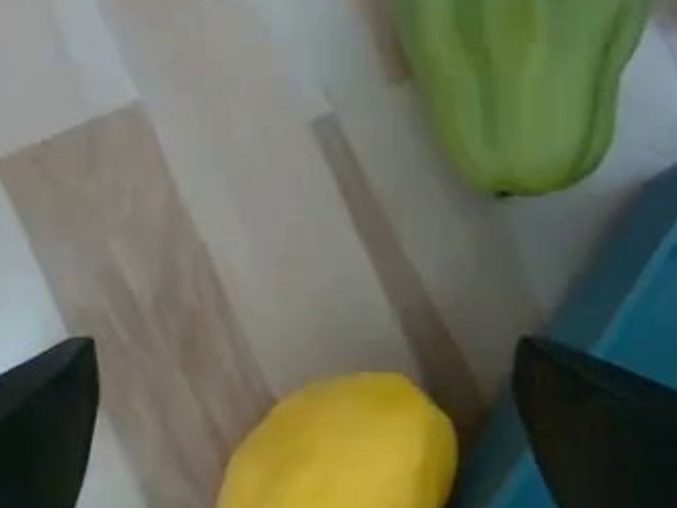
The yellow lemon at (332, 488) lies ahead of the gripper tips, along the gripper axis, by 3.0 centimetres.
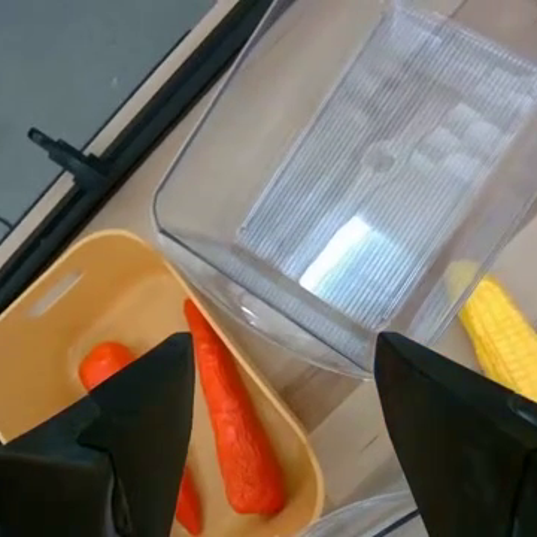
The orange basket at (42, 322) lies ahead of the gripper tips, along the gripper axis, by 19.5 centimetres.
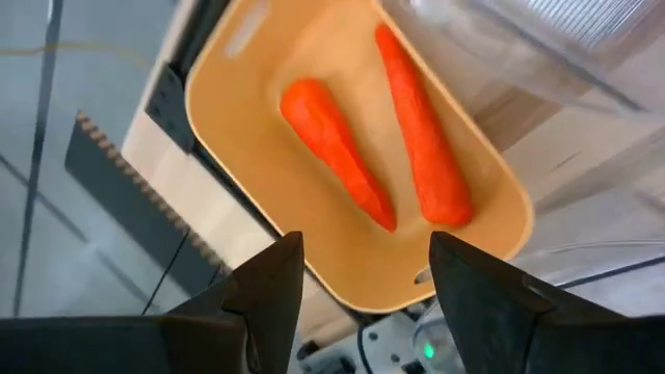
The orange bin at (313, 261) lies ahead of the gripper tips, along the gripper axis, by 12.0 centimetres.
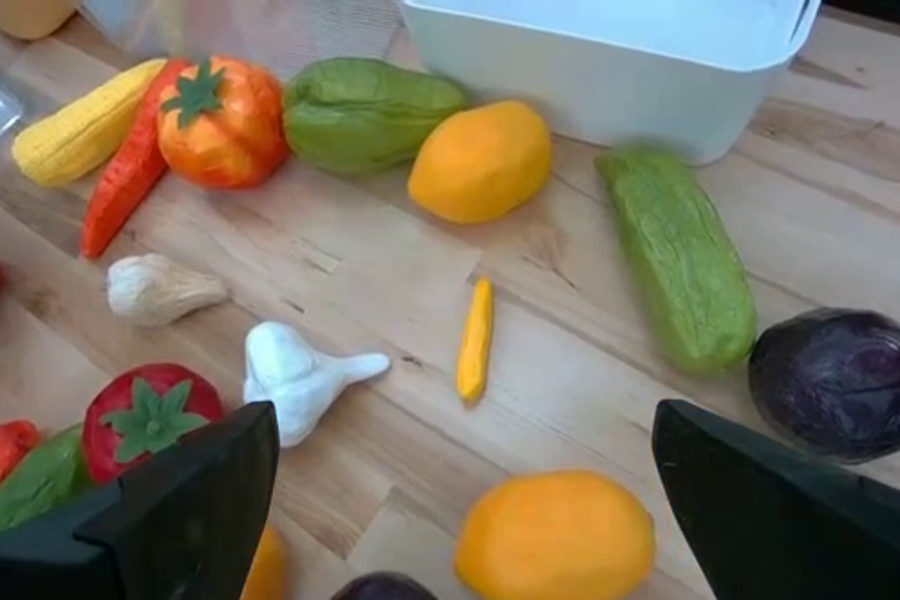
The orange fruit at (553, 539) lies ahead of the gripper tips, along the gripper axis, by 8.5 centimetres.
